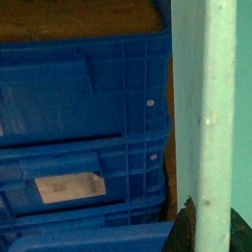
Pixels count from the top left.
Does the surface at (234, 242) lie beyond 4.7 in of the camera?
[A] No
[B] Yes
A
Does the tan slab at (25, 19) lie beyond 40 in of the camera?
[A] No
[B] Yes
A
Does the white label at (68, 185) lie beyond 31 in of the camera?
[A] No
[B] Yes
A
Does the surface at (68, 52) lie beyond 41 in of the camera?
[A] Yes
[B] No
B
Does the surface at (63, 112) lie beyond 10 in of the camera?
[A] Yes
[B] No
A
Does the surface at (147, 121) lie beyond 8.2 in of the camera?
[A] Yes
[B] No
A
